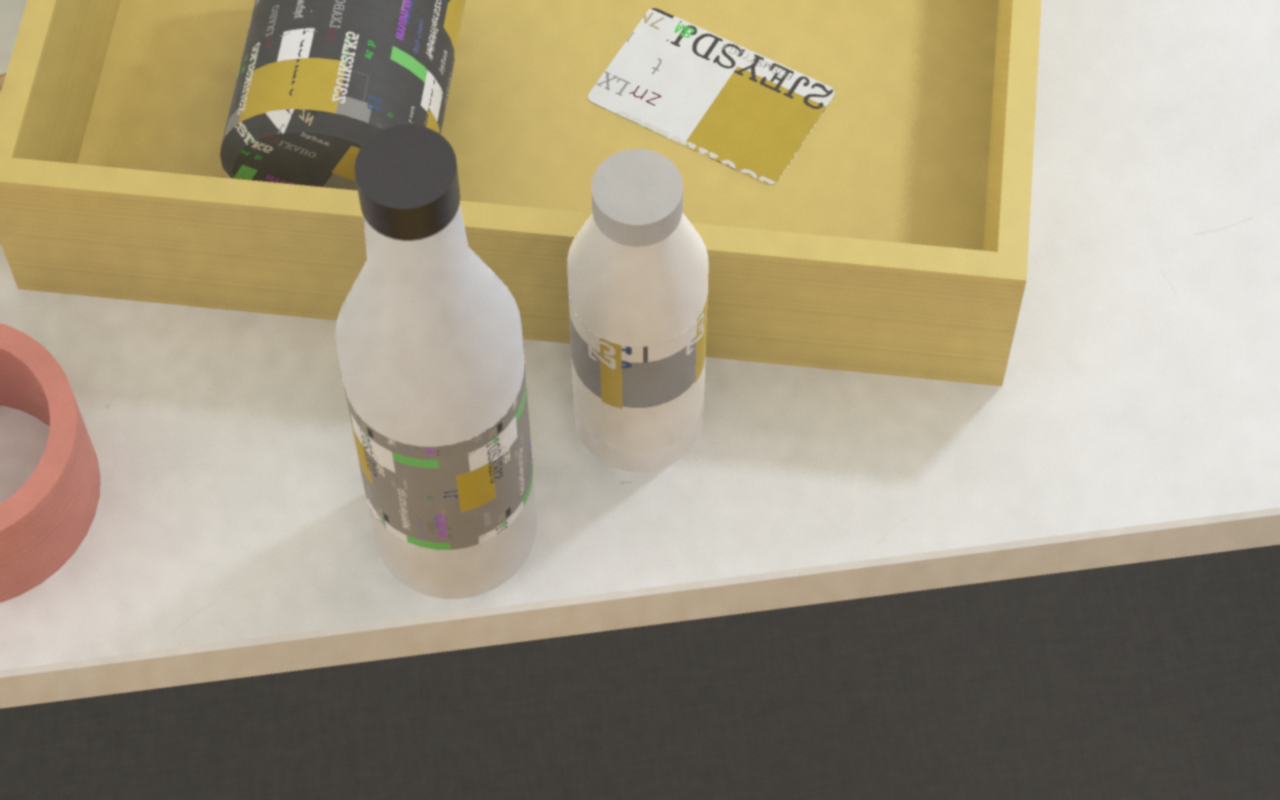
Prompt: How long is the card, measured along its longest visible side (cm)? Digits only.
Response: 8.5

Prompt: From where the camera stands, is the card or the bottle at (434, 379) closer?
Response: bottle

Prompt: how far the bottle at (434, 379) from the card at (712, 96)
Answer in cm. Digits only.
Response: 27.7

